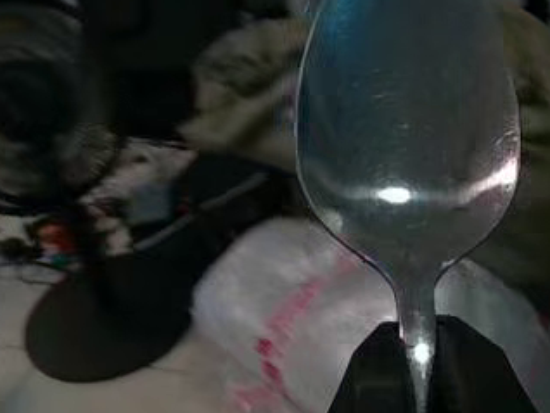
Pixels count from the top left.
The range from the camera to the surface at column 42, row 384 is 1199 millimeters.
Seen from the camera, the surface at column 246, row 38 lies at a depth of 1101 millimeters.
The distance from the camera to the surface at column 505, row 196 is 119 millimeters.
Between the surface at column 324, row 310 and the surface at column 284, row 76, the one lying at greater depth is the surface at column 284, row 76.
Depth-wise, of the surface at column 210, row 367 and the surface at column 429, row 353, the nearer is the surface at column 429, row 353.
